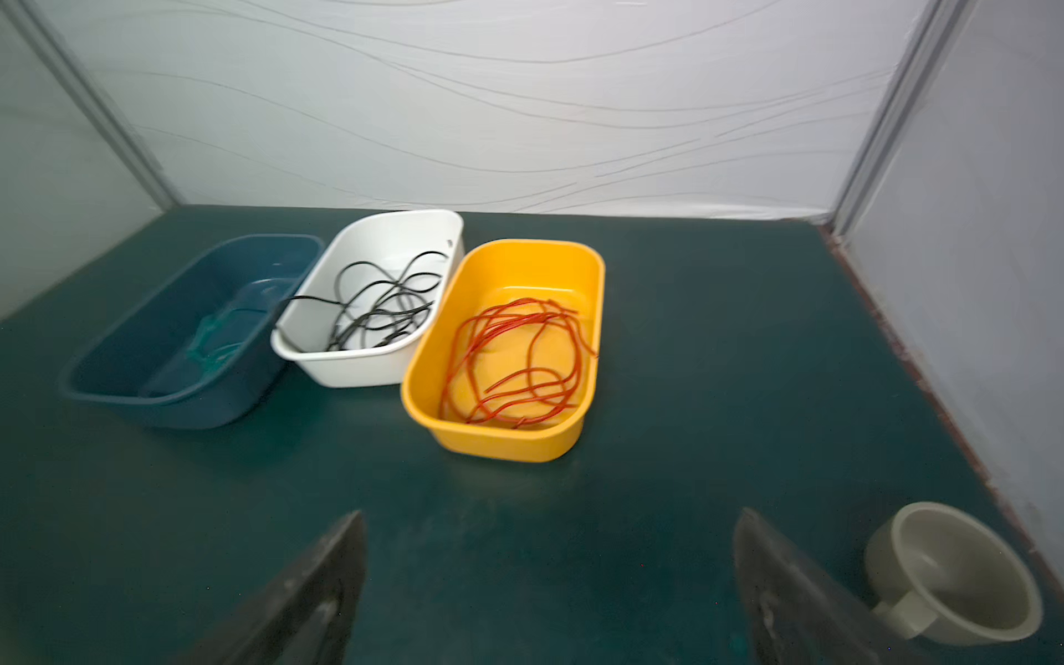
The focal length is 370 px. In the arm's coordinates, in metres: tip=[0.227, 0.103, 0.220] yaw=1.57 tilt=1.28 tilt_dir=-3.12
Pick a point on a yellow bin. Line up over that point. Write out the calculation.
Yellow bin: at (500, 444)
Going straight down, the gripper lands at: (564, 656)
Gap right in the image ≈ -0.044 m
Gap up in the image ≈ 0.116 m
Image right, in the arm's axes = (cos(yaw), sin(yaw)) = (cos(1.57), sin(1.57)) = (0.001, 1.000)
Image up, in the arm's axes = (-sin(yaw), cos(yaw)) = (-1.000, 0.001)
Move = gap right × image right + gap up × image up = -0.044 × (0.001, 1.000) + 0.116 × (-1.000, 0.001) = (-0.116, -0.044) m
New position = tip + move = (0.227, 0.103) + (-0.116, -0.044) = (0.111, 0.059) m
Length of the move = √((-0.116)² + (-0.044)²) = 0.124 m
Lined up before the move (within 0.02 m)? 0.124 ≥ 0.02, so no
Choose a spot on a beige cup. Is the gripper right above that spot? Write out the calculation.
Beige cup: at (949, 569)
Going straight down, the gripper lands at: (564, 656)
Gap right in the image ≈ 0.252 m
Gap up in the image ≈ 0.035 m
Image right, in the arm's axes = (cos(yaw), sin(yaw)) = (cos(1.57), sin(1.57)) = (0.001, 1.000)
Image up, in the arm's axes = (-sin(yaw), cos(yaw)) = (-1.000, 0.001)
Move = gap right × image right + gap up × image up = 0.252 × (0.001, 1.000) + 0.035 × (-1.000, 0.001) = (-0.035, 0.252) m
New position = tip + move = (0.227, 0.103) + (-0.035, 0.252) = (0.192, 0.355) m
Length of the move = √((-0.035)² + 0.252²) = 0.254 m
Lined up (within 0.02 m)? 0.254 ≥ 0.02, so no
